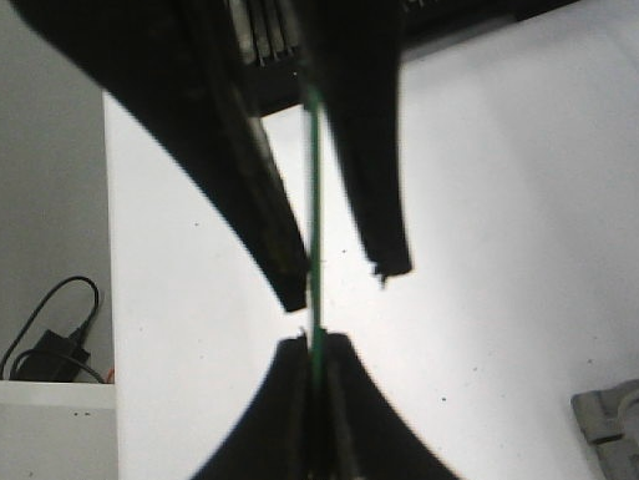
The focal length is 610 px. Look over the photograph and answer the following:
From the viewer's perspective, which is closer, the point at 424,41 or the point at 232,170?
the point at 232,170

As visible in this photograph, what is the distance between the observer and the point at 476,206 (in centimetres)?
32.2

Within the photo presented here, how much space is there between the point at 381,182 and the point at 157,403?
24.9 centimetres

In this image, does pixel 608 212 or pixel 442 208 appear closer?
pixel 608 212

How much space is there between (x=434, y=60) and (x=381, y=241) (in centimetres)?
29.5

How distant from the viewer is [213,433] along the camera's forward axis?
30.0 centimetres

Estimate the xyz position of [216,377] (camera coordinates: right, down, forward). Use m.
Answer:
(-0.053, 0.069, 0.314)

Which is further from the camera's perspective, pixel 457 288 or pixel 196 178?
pixel 457 288

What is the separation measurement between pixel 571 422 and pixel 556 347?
32 millimetres

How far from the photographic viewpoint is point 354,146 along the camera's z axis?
98mm

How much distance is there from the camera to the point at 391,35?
0.089 m

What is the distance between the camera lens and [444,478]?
7.1cm

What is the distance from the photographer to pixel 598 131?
0.325 metres

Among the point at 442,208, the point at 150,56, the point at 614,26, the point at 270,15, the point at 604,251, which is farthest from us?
the point at 270,15

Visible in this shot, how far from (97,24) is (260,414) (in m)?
0.057

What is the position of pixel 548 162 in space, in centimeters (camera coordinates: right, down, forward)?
(11.9, -4.0, 32.3)

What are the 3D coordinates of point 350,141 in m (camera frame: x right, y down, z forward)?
(0.005, -0.016, 0.097)

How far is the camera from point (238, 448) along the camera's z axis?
0.257 ft

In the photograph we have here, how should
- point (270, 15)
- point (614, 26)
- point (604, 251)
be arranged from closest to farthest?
point (604, 251)
point (614, 26)
point (270, 15)

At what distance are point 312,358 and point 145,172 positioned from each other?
12.54 inches

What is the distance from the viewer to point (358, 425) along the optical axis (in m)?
0.082

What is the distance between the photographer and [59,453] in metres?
0.661

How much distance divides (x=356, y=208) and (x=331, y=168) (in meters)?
0.254
